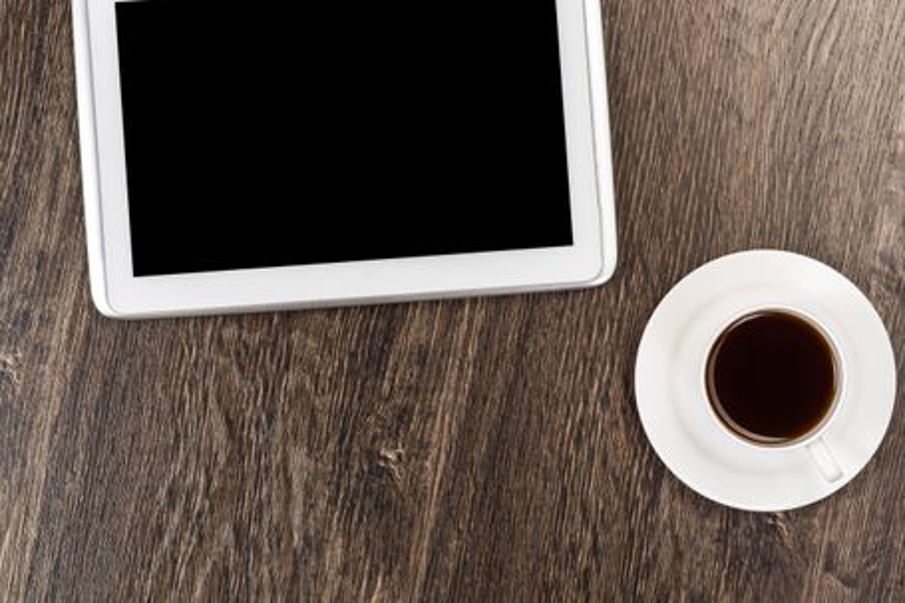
the white coffee cup at pixel (824, 418) measured width (mm): 67
the white saucer at pixel (695, 414) breadth (mm): 127
depth to the white saucer at pixel (695, 414) (mm): 849
